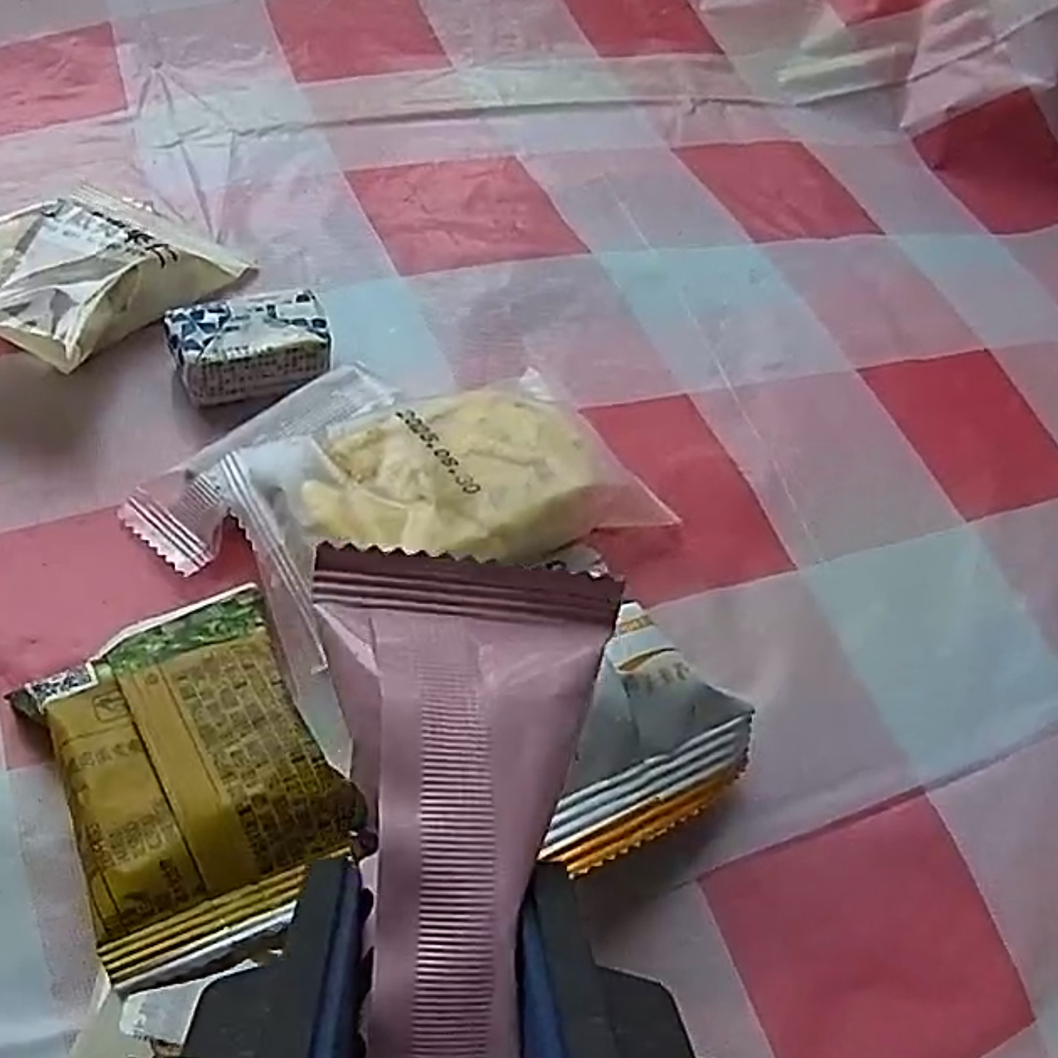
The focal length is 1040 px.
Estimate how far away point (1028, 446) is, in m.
0.253
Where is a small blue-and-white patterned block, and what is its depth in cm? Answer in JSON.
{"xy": [249, 345], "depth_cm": 22.0}
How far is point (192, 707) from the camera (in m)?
0.167
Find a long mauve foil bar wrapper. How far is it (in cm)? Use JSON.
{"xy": [456, 791], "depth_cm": 11.0}
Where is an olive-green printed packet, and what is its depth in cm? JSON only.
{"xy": [195, 791], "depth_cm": 15.7}
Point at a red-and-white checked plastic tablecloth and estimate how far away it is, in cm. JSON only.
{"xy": [616, 17], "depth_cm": 34.4}
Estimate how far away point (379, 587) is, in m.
0.127
